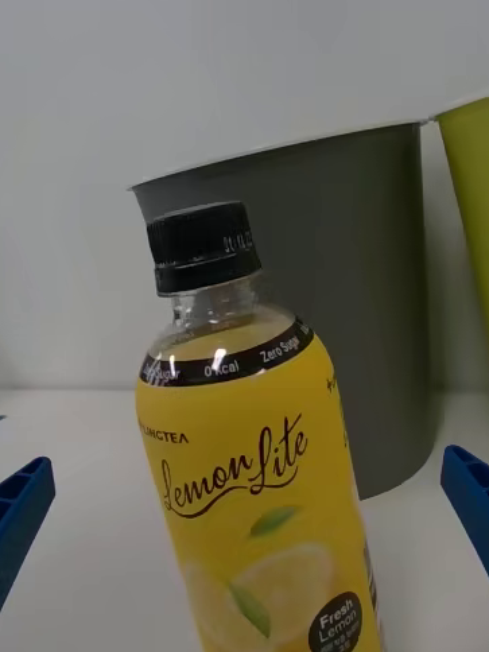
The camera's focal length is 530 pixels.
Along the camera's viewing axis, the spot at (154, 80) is 49.4 cm out.
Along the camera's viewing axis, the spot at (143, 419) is 15.3 cm out.
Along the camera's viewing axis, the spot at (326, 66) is 41.8 cm out.
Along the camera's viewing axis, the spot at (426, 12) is 37.4 cm out.
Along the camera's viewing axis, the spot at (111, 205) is 57.7 cm out.
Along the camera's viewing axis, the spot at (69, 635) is 29.0 cm out.
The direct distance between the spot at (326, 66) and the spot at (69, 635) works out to 43.1 cm.
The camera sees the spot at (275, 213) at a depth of 27.6 cm.
